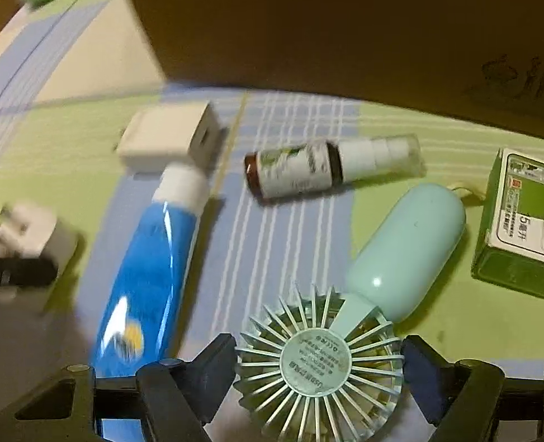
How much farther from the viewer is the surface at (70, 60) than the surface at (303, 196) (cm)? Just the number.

13.7

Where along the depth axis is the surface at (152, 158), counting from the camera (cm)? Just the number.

23.0

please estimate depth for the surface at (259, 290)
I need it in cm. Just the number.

19.6

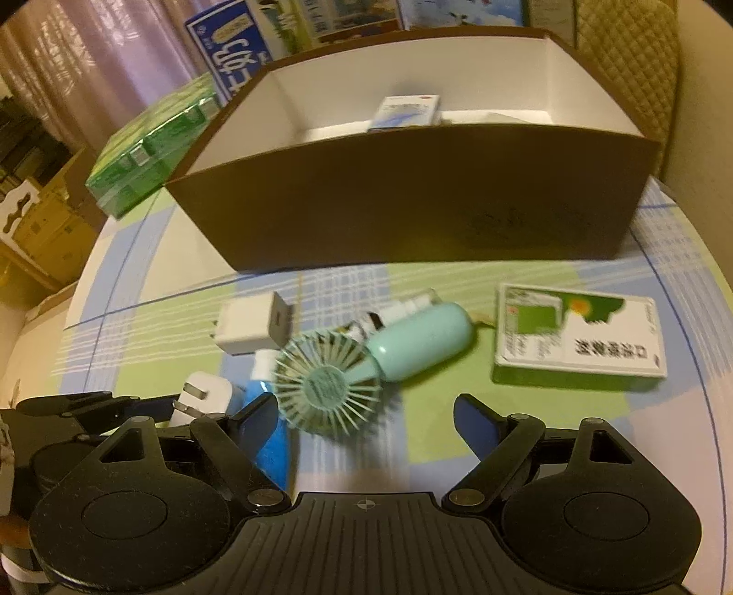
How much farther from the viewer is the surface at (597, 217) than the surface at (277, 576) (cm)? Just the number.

14.9

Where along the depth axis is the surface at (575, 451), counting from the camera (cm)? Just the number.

6.6

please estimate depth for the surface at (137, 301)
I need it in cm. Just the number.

34.2

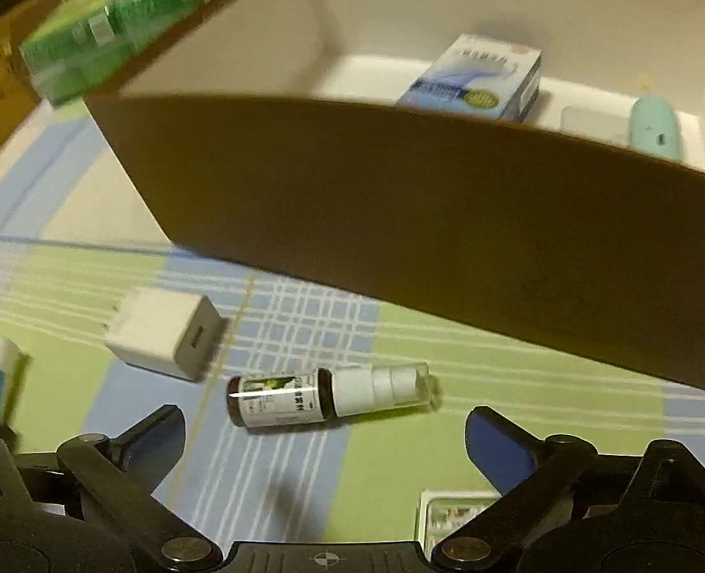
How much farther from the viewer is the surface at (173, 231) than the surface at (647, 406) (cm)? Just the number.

9.1

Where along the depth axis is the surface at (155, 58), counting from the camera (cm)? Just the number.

23.7

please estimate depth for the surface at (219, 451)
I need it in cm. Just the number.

20.9

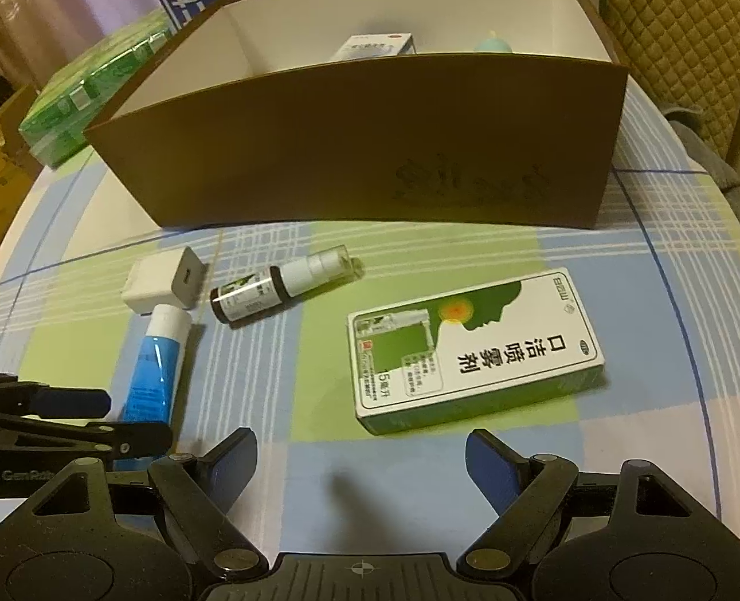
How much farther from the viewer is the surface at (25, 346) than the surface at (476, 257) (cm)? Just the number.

6.3

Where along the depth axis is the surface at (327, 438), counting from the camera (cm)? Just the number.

21.1

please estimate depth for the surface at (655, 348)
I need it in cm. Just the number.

19.3

